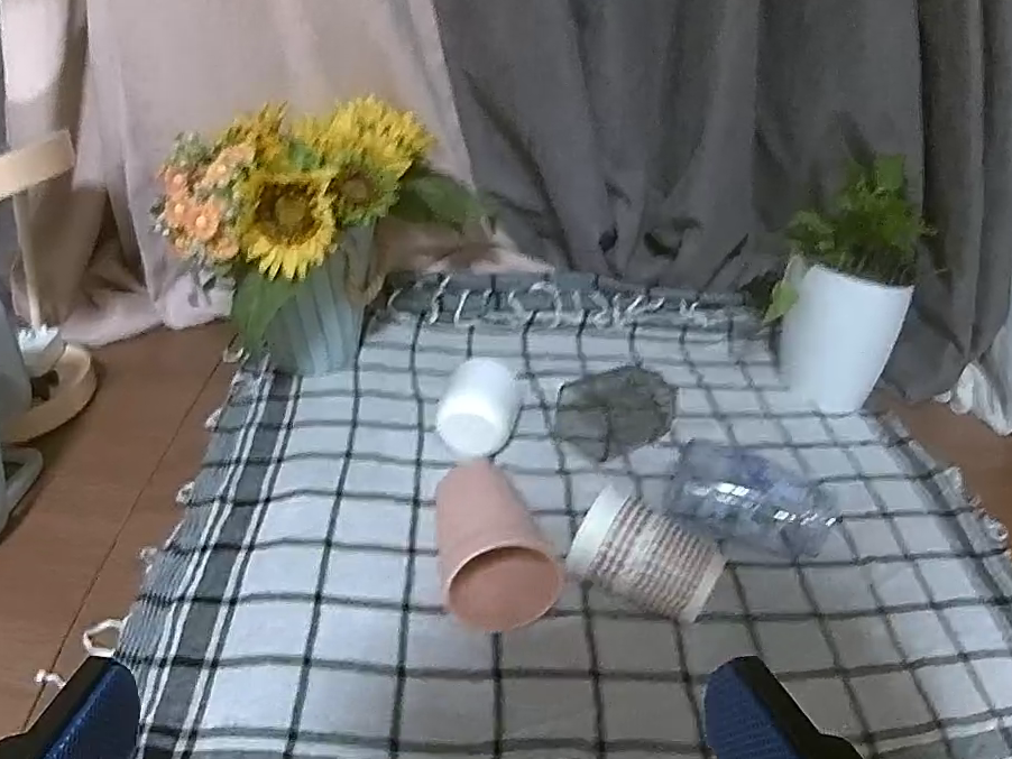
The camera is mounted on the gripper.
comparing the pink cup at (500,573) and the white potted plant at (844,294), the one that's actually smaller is the pink cup.
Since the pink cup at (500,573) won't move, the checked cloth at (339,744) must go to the right in the image to meet it.
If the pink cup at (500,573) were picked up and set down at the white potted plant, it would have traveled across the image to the right.
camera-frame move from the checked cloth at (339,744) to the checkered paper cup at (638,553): 18 cm right, 10 cm up and 5 cm forward
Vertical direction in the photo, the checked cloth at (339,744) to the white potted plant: up.
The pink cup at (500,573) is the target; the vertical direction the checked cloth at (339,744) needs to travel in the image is up.
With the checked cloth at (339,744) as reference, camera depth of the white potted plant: farther.
